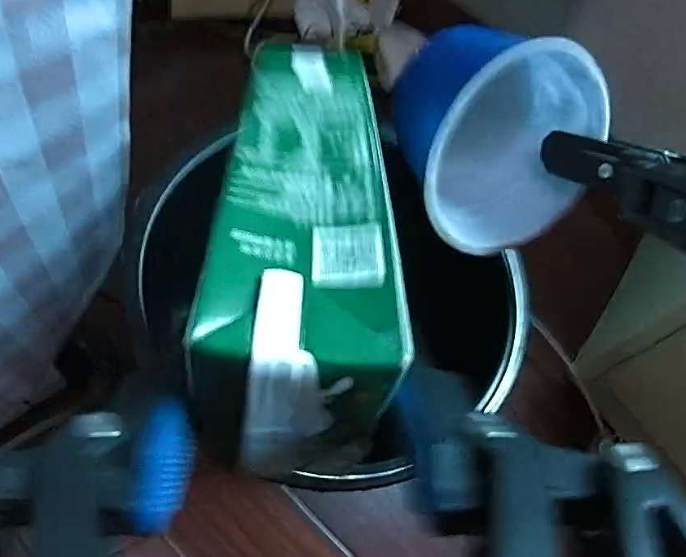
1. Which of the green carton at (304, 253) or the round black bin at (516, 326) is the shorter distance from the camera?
The green carton
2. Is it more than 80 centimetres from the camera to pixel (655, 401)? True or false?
False
